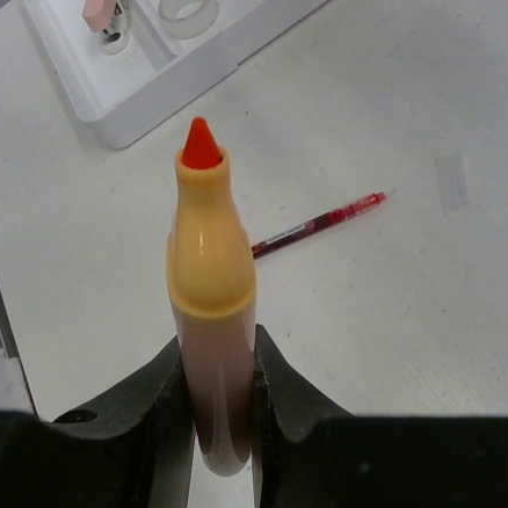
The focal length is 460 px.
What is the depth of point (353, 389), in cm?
28.6
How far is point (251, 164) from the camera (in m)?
0.357
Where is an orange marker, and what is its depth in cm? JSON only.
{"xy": [210, 255], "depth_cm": 7.0}
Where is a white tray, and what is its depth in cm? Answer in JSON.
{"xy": [107, 81], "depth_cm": 43.3}
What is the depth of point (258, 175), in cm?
35.2
